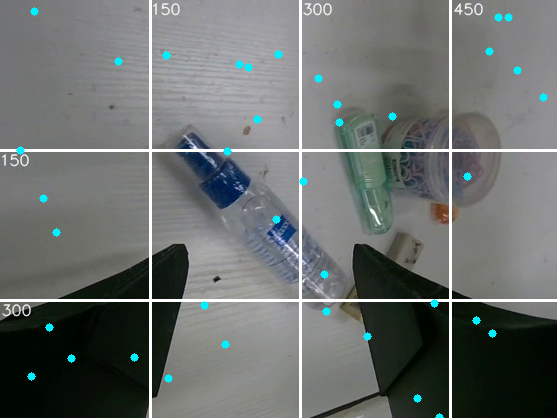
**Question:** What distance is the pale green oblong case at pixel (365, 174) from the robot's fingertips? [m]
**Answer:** About 0.107 m

